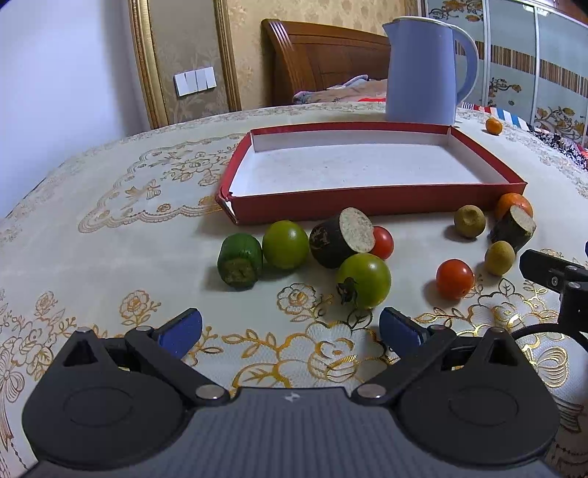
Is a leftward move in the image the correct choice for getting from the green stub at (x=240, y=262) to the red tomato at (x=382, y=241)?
No.

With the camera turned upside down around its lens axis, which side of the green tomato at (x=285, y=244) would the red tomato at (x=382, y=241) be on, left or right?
Left.

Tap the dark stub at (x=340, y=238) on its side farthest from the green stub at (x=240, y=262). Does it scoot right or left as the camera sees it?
Left.

